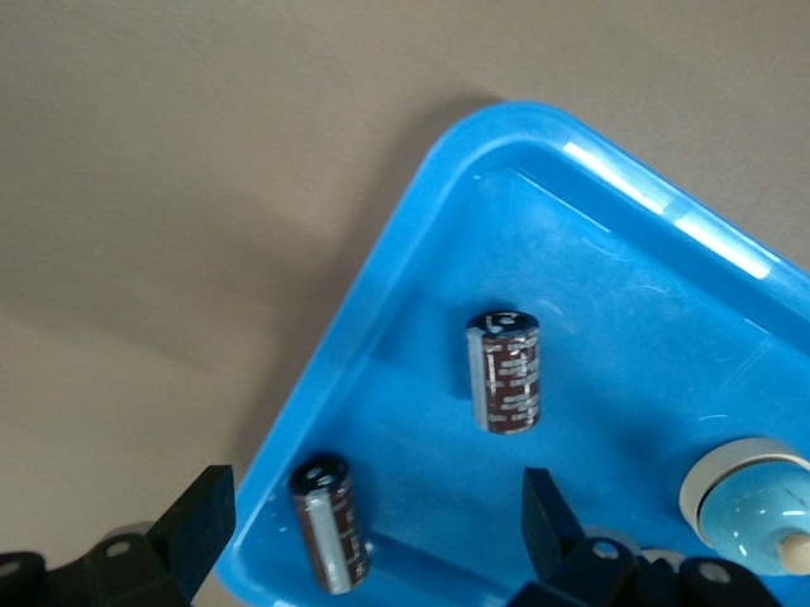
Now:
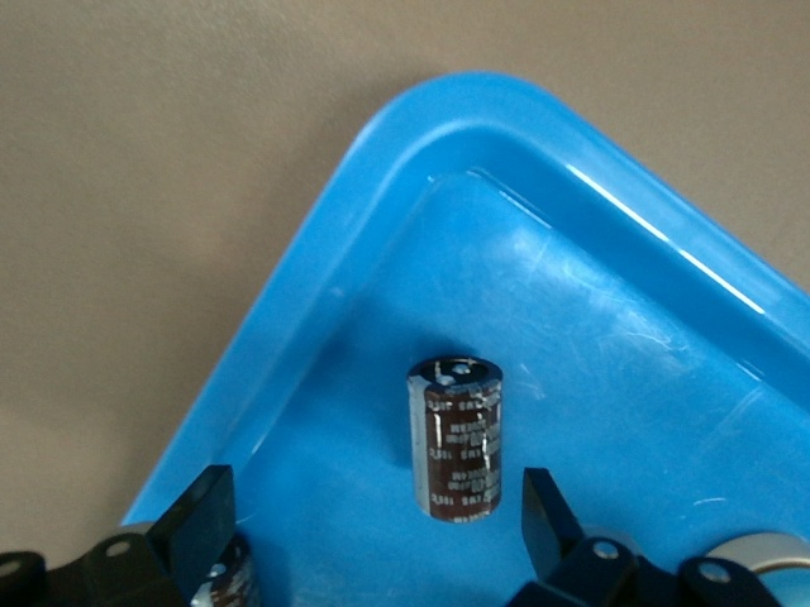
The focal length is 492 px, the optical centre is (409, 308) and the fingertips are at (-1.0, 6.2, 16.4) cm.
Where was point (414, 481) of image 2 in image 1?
[474, 405]
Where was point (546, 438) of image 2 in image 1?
[573, 368]
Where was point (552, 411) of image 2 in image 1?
[577, 348]
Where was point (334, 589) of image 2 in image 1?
[412, 495]
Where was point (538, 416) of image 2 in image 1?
[566, 351]
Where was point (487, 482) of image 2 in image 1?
[530, 402]
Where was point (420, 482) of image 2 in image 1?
[479, 406]
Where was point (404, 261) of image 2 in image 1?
[459, 240]
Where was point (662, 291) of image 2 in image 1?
[662, 252]
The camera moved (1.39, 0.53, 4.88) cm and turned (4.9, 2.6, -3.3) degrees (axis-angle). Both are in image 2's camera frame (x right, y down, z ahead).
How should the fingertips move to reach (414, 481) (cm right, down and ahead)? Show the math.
Match in image 1: (474, 405)
Lens distortion: small
Corrected for the turn = (474, 405) rotated by (-4.9, -2.6, 3.3) degrees = (446, 452)
Disparity in x = 446 − 414 = 32 px
Pixels from centre = 446 − 409 = 37 px
Depth = (focal length × move right − pixels from centre × move ahead) ÷ disparity = (492 × 1.39 − 37 × 4.88) ÷ 32 = (683.88 − 180.56) ÷ 32 = 503.32 ÷ 32 = 15.7 cm
Right of the camera = (x − centre x) × depth ÷ focal length = (414 − 409) × 15.7 ÷ 492 = 0.2 cm
Down from the camera = (y − centre y) × depth ÷ focal length = (481 − 308) × 15.7 ÷ 492 = 5.5 cm
From the fingertips = (right, down, depth) − fingertips = (0.2, 5.5, 15.7) − (-1.0, 6.2, 16.4) = (1.2, -0.7, -0.7) cm
If I closed now, would that point be between the fingertips? yes
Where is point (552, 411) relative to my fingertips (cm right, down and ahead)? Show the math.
Match in image 1: (577, 348)
Lens distortion: small, but the parallax is too slight for a reliable depth
Estimated depth ≈ 17.4 cm
Right of the camera = (x − centre x) × depth ÷ focal length = (552 − 409) × 17.4 ÷ 492 = 5.1 cm
Down from the camera = (y − centre y) × depth ÷ focal length = (411 − 308) × 17.4 ÷ 492 = 3.6 cm
From the fingertips = (right, down, depth) − fingertips = (5.1, 3.6, 17.4) − (-1.0, 6.2, 16.4) = (6.1, -2.6, 1.0) cm
If I closed now, would that point be between the fingertips? no
